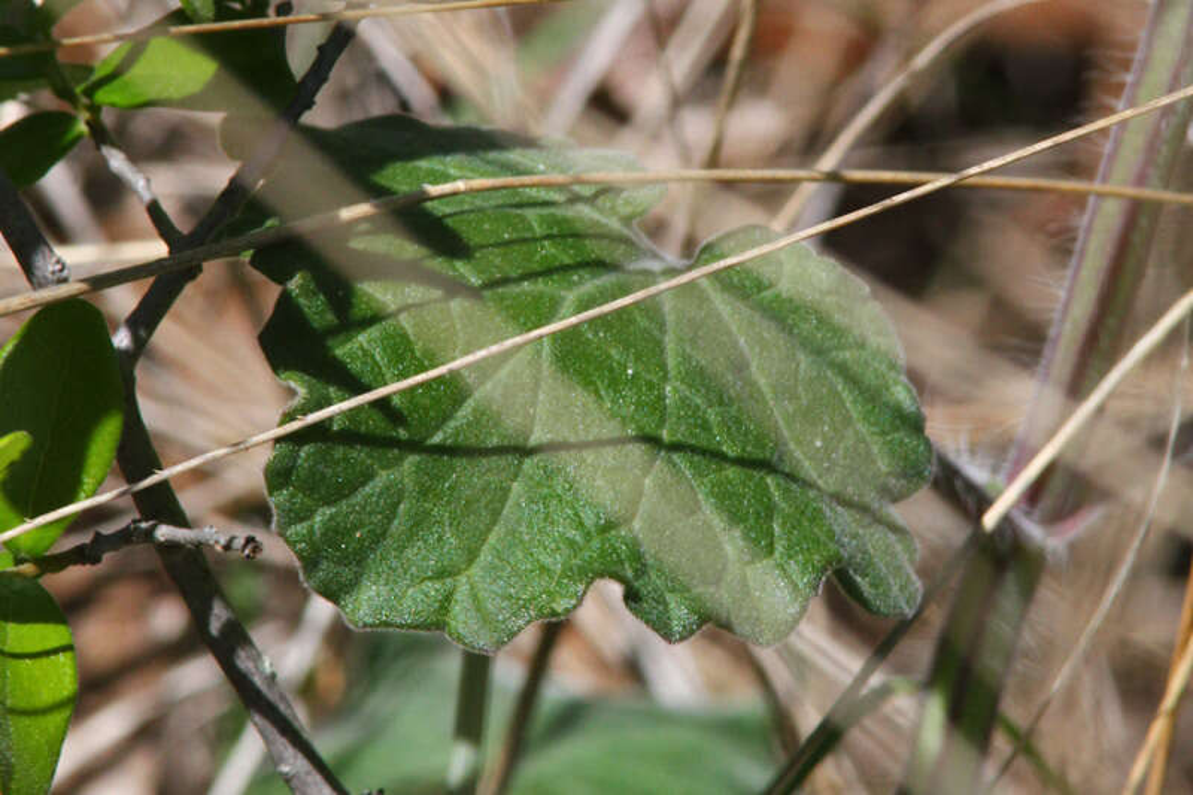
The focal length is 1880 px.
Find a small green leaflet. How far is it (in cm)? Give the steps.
Location: (574, 415)
Endpoints: (276, 313), (908, 534)
Span in the image = √((908 − 276)² + (534 − 313)²) = 670 px
Real span ≈ 6.0 cm
Depth = focal length × real span ÷ span in the image = 1880 × 6.0 ÷ 670 = 16.8 cm
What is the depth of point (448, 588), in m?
0.162
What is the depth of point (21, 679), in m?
0.153
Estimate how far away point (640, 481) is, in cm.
16.6
